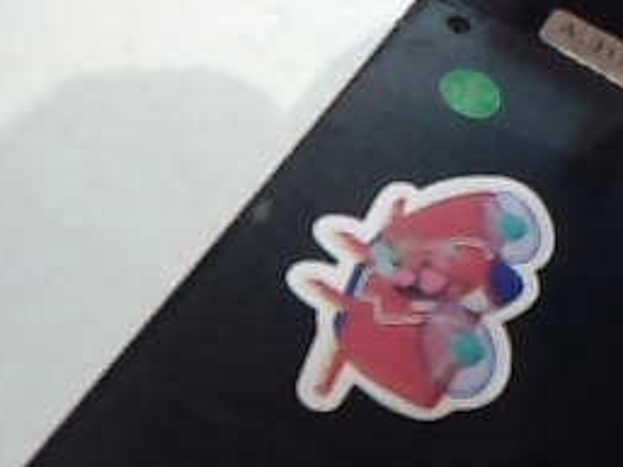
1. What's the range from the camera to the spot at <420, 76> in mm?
171mm.
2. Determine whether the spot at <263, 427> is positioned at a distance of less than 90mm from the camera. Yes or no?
No.
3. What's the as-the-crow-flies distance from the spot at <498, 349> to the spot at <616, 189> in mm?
37mm.
